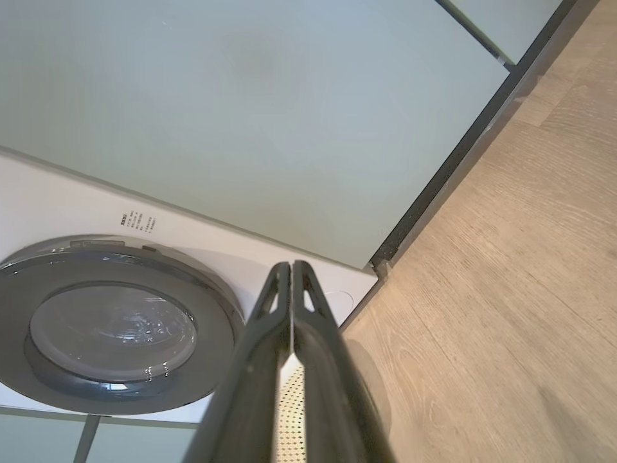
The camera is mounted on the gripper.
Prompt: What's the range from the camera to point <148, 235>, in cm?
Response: About 47.5 cm.

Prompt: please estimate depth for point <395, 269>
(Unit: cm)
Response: 67.9 cm or so.

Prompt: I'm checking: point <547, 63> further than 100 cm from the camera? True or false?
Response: False

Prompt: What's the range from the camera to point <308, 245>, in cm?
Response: 57.0 cm or so.

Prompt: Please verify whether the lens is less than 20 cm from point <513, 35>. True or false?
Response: False

